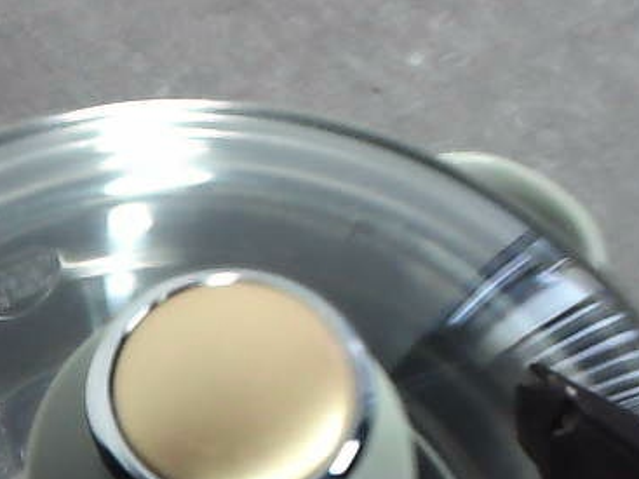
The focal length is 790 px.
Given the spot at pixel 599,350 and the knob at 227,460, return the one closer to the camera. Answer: knob at 227,460
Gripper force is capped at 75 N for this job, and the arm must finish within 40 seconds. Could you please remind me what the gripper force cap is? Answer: The gripper force is capped at 75 N.
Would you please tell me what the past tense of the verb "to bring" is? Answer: The past tense of "to bring" is "brought".
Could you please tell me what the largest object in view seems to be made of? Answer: Clear glass, or something similar
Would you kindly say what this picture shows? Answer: It shows a close view of a round, see-through lid with a gold-topped knob.
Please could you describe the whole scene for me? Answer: A round, transparent lid fills much of the view, with bright reflections on it and a knob that has a gold top, a shiny silver ring and a pale green base. A pale green handle sticks out from beneath the lid, and a plain grey surface lies behind. A dark object reaches in at the lower right.
